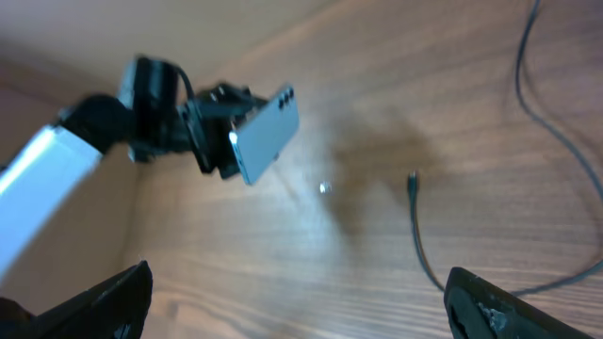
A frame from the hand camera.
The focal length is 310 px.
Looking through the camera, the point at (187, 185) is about 79.2 centimeters away.
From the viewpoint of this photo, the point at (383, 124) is 48.3 centimeters away.
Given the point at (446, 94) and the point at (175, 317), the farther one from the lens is the point at (175, 317).
